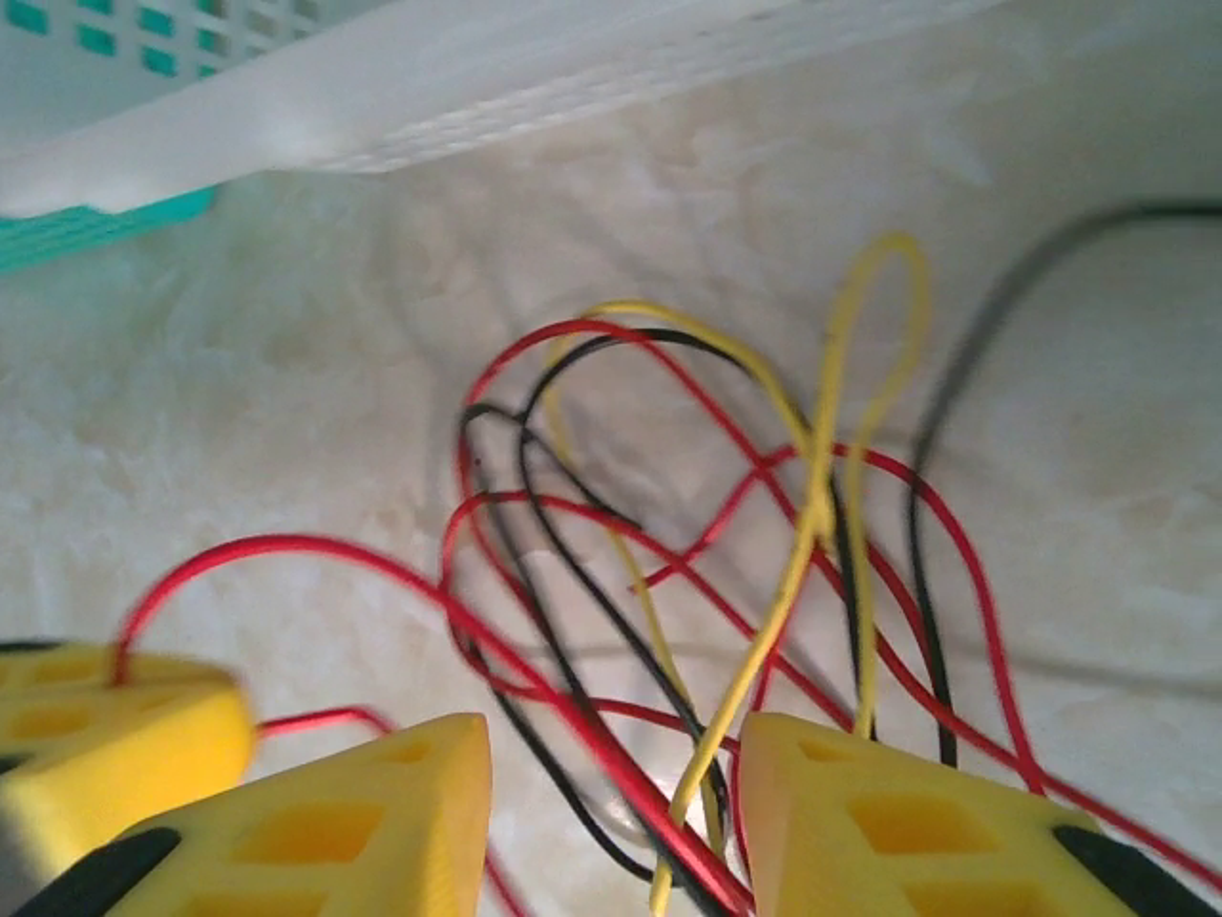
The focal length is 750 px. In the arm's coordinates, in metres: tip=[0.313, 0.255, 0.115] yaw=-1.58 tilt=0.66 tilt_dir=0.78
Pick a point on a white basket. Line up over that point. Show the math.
White basket: pixel (413, 81)
Spot straight below the gripper: (816, 608)
Gap right in the image: about -0.030 m
Gap up in the image: about 0.089 m
Image right, in the arm's axes = (cos(yaw), sin(yaw)) = (cos(-1.58), sin(-1.58)) = (-0.009, -1.000)
Image up, in the arm's axes = (-sin(yaw), cos(yaw)) = (1.000, -0.009)
Move = gap right * image right + gap up * image up = -0.030 * (-0.009, -1.000) + 0.089 * (1.000, -0.009) = (0.089, 0.029) m
Target = tip + move = (0.313, 0.255) + (0.089, 0.029) = (0.402, 0.284) m
Distance to move = sqrt(0.089^2 + 0.029^2) = 0.094 m
Lined up before moving (within 0.02 m)? 0.094 >= 0.02, so no
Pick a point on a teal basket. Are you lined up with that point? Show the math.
Teal basket: pixel (96, 230)
Spot straight below the gripper: (816, 608)
Gap right in the image: about -0.253 m
Gap up in the image: about 0.122 m
Image right, in the arm's axes = (cos(yaw), sin(yaw)) = (cos(-1.58), sin(-1.58)) = (-0.009, -1.000)
Image up, in the arm's axes = (-sin(yaw), cos(yaw)) = (1.000, -0.009)
Move = gap right * image right + gap up * image up = -0.253 * (-0.009, -1.000) + 0.122 * (1.000, -0.009) = (0.124, 0.252) m
Target = tip + move = (0.313, 0.255) + (0.124, 0.252) = (0.437, 0.507) m
Distance to move = sqrt(0.124^2 + 0.252^2) = 0.281 m
Lined up (within 0.02 m)? 0.281 >= 0.02, so no
